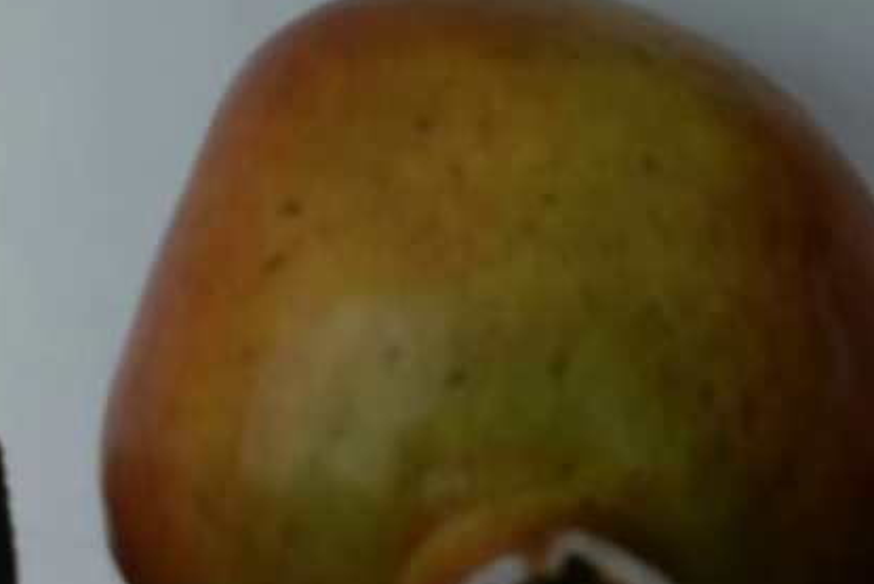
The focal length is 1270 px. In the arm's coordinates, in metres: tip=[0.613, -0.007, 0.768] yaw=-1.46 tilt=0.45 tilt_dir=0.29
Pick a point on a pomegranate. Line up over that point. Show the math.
Pomegranate: at (517, 329)
Going straight down, the gripper lands at: (457, 495)
Offset right in the picture: about 0.006 m
Offset up in the picture: about 0.017 m
Picture right, in the arm's axes = (cos(yaw), sin(yaw)) = (cos(-1.46), sin(-1.46)) = (0.111, -0.994)
Picture up, in the arm's axes = (-sin(yaw), cos(yaw)) = (0.994, 0.111)
Move = offset right * picture right + offset up * picture up = 0.006 * (0.111, -0.994) + 0.017 * (0.994, 0.111) = (0.018, -0.004) m
New position = tip + move = (0.613, -0.007) + (0.018, -0.004) = (0.631, -0.011) m
Length of the move = sqrt(0.018^2 + (-0.004)^2) = 0.018 m
Lined up before the move (within 0.02 m)? 0.018 < 0.02, so yes
